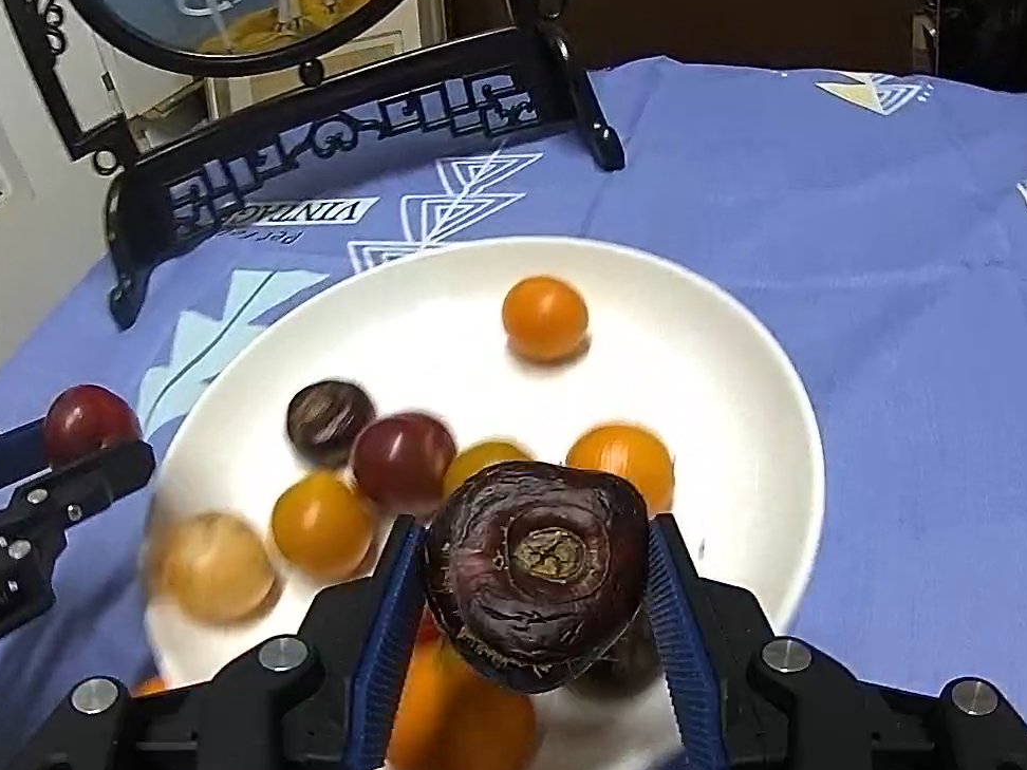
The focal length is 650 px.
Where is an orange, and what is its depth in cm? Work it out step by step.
Location: (624, 451)
Edges: (583, 434), (673, 485)
Apparent span = √((673 − 583)² + (485 − 434)²) = 103 px
Actual span ≈ 3.4 cm
Distance from the camera = focal length × actual span ÷ apparent span = 650 × 3.4 ÷ 103 = 21.5 cm
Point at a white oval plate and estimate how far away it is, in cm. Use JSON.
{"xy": [677, 360], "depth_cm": 26.5}
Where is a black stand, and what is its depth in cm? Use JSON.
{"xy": [495, 85], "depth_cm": 45.2}
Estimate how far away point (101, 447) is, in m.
0.179
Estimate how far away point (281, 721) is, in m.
0.067
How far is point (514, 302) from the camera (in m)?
0.279
